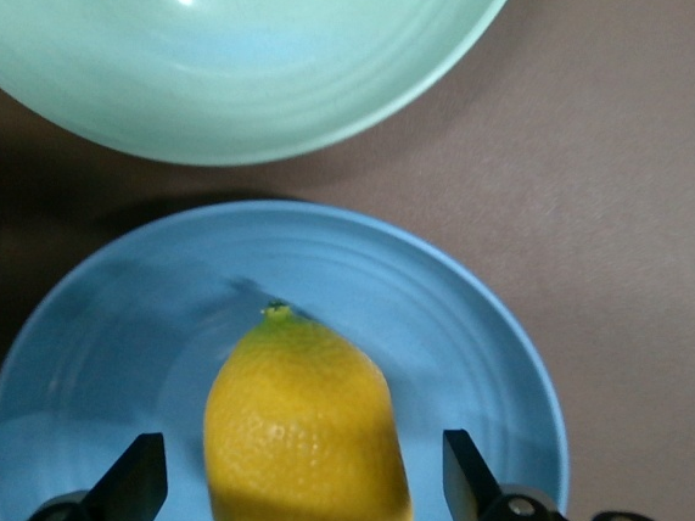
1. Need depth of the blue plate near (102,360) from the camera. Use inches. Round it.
roughly 6 in
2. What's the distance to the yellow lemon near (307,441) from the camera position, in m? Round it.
roughly 0.12 m
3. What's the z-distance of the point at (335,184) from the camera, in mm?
roughly 164 mm
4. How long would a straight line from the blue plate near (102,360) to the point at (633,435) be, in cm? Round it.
roughly 20 cm
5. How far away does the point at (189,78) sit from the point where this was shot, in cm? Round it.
roughly 15 cm
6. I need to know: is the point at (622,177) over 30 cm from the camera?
no
